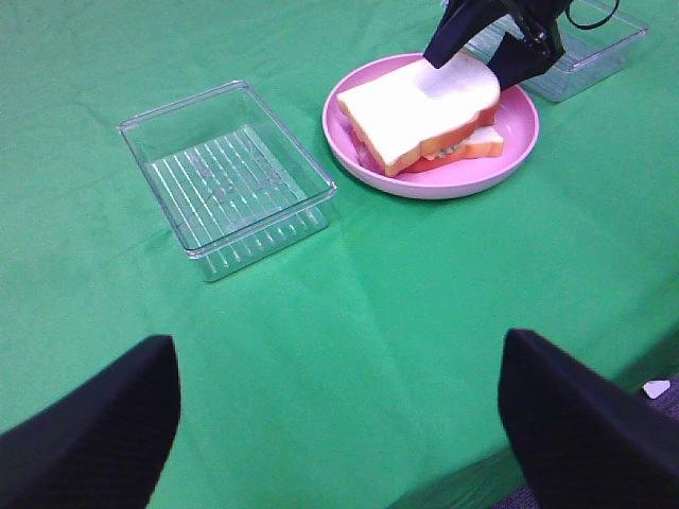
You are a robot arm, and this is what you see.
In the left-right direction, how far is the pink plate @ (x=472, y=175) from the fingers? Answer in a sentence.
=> The off-center distance of the pink plate @ (x=472, y=175) from the gripper centerline is 13.4 centimetres right.
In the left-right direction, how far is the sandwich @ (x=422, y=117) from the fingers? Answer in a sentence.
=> The off-center distance of the sandwich @ (x=422, y=117) from the gripper centerline is 8.6 centimetres right.
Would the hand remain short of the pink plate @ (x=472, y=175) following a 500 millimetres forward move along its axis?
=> No.
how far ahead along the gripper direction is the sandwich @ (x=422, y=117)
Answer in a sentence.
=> To be level with the sandwich @ (x=422, y=117), the gripper must still advance 39.4 centimetres.
